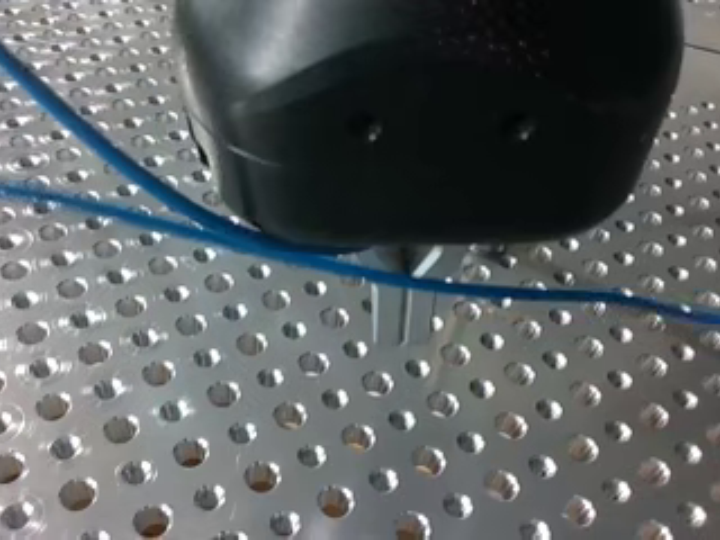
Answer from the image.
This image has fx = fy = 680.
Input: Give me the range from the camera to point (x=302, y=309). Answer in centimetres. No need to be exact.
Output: 22 centimeters.
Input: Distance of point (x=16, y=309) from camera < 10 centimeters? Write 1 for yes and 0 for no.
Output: 0
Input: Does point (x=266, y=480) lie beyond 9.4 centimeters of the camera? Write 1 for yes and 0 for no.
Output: 1
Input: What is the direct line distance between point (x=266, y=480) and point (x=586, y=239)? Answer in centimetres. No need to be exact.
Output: 15 centimeters.
